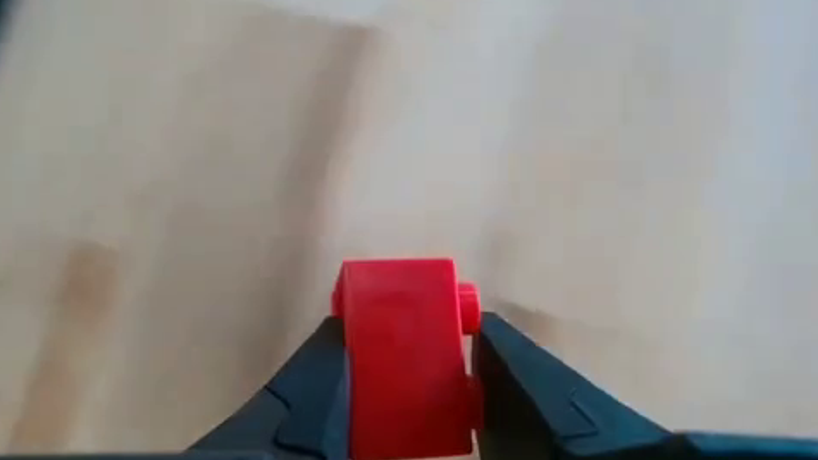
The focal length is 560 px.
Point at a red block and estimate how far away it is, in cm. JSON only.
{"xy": [405, 309], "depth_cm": 9.1}
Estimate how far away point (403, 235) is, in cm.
13.1
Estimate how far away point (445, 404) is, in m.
0.088
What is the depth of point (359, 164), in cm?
13.4
